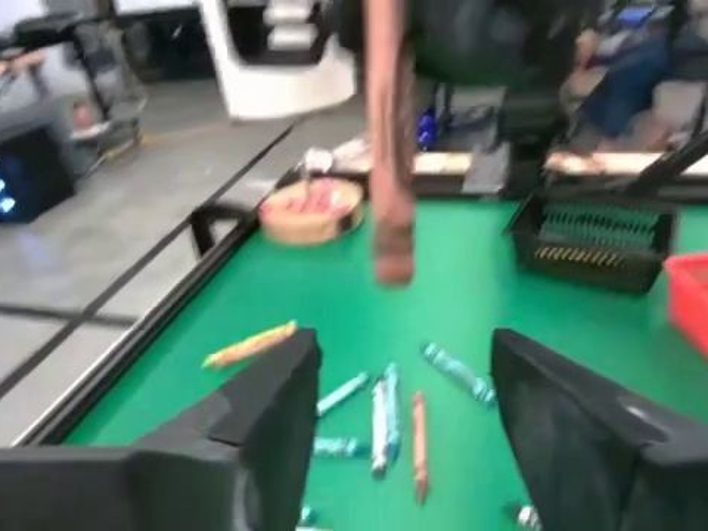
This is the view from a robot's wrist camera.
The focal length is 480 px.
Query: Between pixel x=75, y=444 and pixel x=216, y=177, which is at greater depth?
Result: pixel x=216, y=177
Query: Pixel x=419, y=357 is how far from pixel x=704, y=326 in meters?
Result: 0.24 m
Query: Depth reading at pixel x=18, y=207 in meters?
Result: 2.26 m
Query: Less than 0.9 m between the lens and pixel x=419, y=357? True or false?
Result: true
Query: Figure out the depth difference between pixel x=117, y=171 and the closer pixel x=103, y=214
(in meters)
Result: 0.50 m
